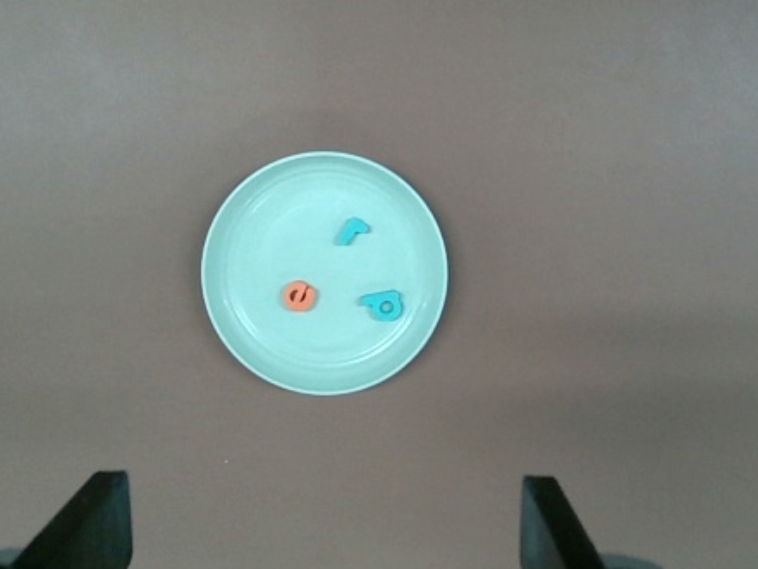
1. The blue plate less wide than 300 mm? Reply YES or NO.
YES.
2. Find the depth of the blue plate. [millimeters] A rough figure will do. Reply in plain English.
Estimated at 553 mm.
